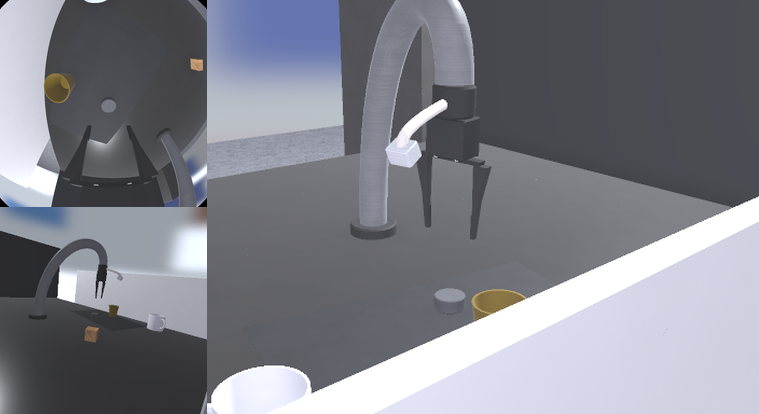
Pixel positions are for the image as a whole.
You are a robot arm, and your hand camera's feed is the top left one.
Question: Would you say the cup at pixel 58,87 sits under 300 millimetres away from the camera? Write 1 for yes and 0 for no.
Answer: 1

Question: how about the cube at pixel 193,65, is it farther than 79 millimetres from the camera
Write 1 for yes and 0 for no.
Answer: 1

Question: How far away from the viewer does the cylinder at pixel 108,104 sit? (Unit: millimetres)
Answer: about 263 millimetres

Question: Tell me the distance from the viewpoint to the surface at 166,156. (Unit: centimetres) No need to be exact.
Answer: about 52 centimetres

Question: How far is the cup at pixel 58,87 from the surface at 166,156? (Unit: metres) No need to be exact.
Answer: about 0.90 metres

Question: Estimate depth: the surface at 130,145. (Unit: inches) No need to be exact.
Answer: about 15 inches

